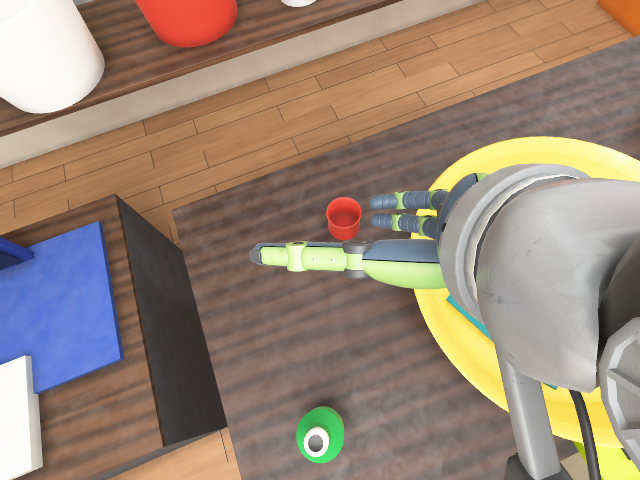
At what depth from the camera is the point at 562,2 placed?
2343 mm

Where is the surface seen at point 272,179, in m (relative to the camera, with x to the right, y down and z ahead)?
(-0.145, -0.184, 1.080)

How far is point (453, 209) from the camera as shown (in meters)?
0.14

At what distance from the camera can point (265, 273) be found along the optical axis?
3.164ft

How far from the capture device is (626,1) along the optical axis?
7.060 feet

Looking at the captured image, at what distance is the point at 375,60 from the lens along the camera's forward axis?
225.2 cm

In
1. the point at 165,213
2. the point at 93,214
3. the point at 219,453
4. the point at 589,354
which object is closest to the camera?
the point at 589,354

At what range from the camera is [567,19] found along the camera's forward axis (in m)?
2.28

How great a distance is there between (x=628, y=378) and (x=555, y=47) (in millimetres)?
2828

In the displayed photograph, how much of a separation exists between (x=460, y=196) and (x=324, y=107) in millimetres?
2128

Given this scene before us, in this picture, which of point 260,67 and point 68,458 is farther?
point 260,67

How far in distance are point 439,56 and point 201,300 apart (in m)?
2.12

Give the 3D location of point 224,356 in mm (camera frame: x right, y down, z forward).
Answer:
(-239, 291, 887)

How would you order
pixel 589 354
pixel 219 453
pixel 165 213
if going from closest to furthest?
1. pixel 589 354
2. pixel 219 453
3. pixel 165 213

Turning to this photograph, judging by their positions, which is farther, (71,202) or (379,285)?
(71,202)

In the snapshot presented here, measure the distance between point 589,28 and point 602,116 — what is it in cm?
170.9

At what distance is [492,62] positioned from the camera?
7.154ft

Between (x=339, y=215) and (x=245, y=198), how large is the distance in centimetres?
28.8

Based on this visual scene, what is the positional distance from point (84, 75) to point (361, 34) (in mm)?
1855

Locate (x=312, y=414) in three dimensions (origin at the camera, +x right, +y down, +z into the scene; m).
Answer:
(-0.014, 0.330, 0.670)

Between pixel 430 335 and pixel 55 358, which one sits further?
pixel 55 358

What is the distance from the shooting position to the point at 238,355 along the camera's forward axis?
88.5 cm

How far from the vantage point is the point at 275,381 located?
2.808 feet
